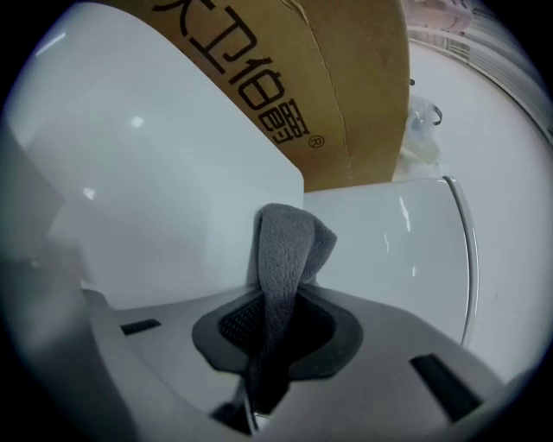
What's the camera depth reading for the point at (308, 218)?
4 in
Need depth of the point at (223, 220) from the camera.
4 in
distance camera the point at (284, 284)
4 in
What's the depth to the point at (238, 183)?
4 in
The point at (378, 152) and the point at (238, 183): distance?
12 in
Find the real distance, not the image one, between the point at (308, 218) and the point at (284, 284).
2 in
